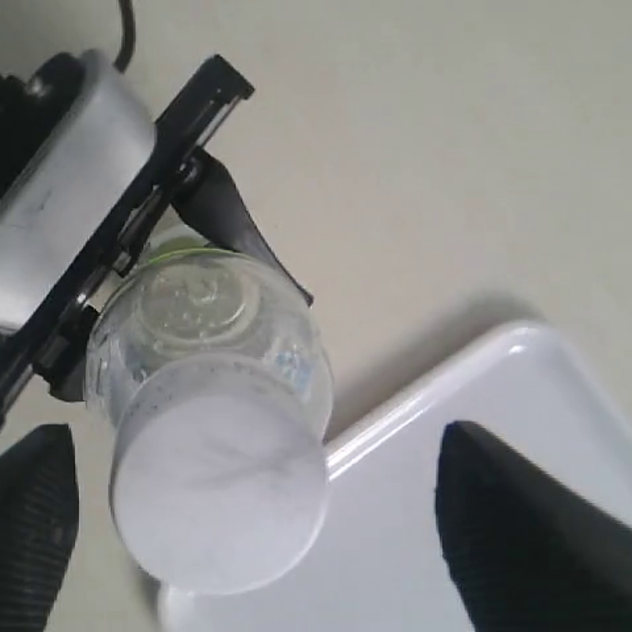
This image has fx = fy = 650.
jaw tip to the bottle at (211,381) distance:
2.3 centimeters.
